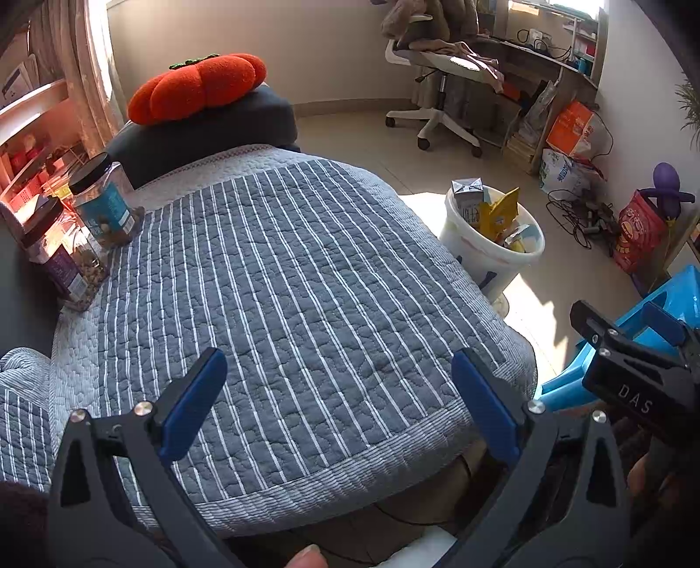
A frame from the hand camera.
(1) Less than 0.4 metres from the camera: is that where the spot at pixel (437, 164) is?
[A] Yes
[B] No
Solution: [B]
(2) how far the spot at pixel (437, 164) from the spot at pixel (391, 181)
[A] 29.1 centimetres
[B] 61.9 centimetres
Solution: [A]
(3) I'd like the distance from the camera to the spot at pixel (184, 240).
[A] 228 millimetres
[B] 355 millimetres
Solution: [B]
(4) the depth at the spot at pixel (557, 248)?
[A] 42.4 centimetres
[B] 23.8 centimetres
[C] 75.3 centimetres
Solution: [C]
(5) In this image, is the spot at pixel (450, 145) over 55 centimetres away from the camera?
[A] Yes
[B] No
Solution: [A]
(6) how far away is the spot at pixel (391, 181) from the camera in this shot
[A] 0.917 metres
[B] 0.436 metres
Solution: [A]
